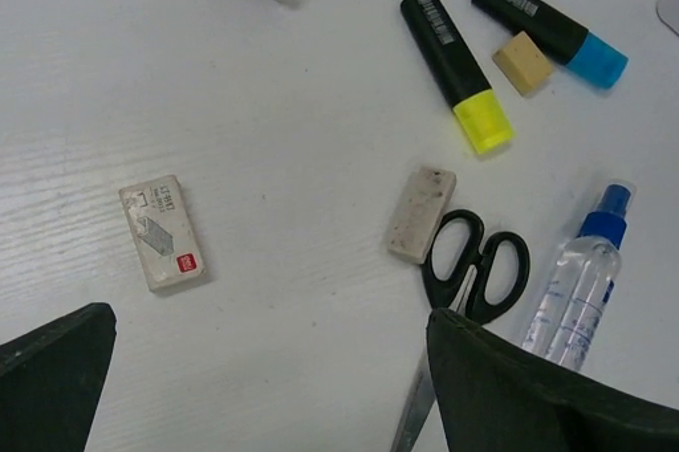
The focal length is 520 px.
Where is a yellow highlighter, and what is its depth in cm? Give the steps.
Pixel: (460, 80)
Edges: (436, 81), (475, 60)
Apparent size = sqrt((475 - 436)^2 + (81 - 60)^2) = 44 px
Actual size ≈ 2.5 cm
Depth = focal length * actual size / apparent size = 520 * 2.5 / 44 = 29.5 cm
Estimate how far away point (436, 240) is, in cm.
29.8
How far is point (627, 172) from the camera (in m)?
0.328
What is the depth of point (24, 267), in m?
0.260
